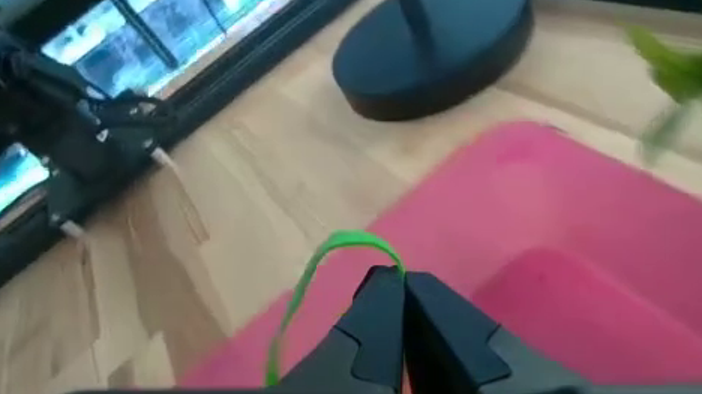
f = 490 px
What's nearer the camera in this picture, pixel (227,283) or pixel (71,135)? Pixel (227,283).
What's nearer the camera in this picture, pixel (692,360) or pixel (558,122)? Pixel (692,360).
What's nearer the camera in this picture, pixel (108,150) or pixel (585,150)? Pixel (585,150).
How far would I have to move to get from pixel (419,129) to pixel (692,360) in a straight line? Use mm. Approximately 208 mm.
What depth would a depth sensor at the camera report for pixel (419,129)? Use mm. Approximately 330 mm.
